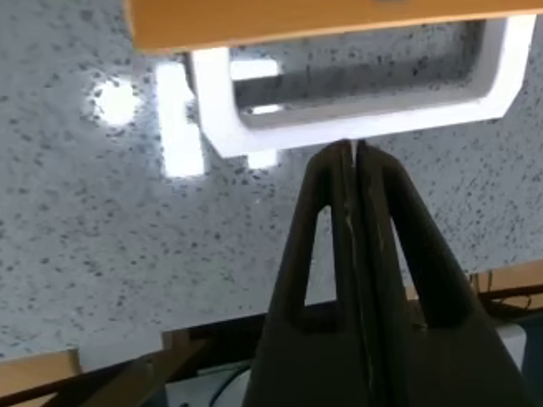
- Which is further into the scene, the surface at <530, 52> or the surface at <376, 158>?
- The surface at <530, 52>.
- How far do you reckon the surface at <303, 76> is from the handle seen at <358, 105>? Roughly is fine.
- 30 mm.
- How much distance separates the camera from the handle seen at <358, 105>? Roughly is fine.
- 234 mm.
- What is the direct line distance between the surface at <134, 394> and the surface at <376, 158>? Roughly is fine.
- 321 mm.
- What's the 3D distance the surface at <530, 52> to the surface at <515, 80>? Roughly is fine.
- 48 mm.
